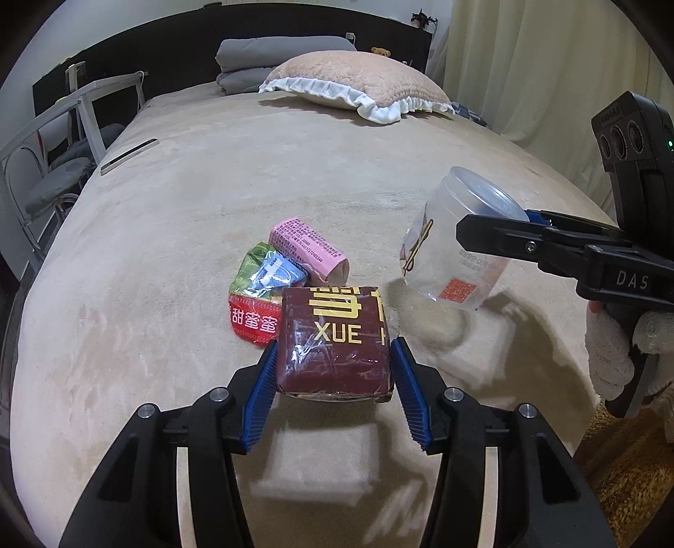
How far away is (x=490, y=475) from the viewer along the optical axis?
0.389 ft

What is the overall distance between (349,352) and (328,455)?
0.071 meters

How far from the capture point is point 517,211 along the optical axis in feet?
0.396

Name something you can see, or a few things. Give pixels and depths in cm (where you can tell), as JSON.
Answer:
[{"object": "red wrapper", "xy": [253, 323], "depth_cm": 16.4}, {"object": "clear cup", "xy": [457, 249]}, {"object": "dark red packet", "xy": [335, 337], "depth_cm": 11.2}, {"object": "bed", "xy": [253, 177], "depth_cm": 29.5}, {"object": "pillow", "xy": [358, 84], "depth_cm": 47.5}]

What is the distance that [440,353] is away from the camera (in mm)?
178

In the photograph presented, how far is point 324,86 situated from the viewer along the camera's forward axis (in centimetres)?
50.5

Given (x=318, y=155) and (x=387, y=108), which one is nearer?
(x=318, y=155)

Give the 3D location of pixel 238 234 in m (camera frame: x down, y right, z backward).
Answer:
(-0.044, -0.092, -0.223)

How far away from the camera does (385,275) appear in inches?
8.62

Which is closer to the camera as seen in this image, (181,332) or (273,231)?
(181,332)

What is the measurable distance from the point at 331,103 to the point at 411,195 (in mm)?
437

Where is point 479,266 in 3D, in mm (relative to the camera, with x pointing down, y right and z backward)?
(-8, 73, -121)

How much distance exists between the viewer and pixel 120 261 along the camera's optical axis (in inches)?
7.19

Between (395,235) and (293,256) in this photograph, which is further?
(395,235)

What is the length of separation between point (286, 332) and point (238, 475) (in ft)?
0.305

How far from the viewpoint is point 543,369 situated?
17.6 cm

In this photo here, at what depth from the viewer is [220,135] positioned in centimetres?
41.5

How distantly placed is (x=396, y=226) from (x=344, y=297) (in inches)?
6.42
